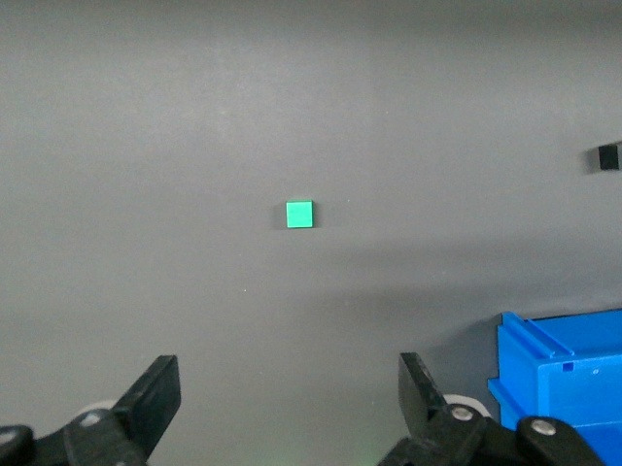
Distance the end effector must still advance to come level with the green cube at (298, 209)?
14.7 in
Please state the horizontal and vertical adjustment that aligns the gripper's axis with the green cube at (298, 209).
left: 0.5 in, then up: 2.7 in
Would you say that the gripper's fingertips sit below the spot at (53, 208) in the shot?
yes
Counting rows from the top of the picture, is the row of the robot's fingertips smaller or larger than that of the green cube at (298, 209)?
larger
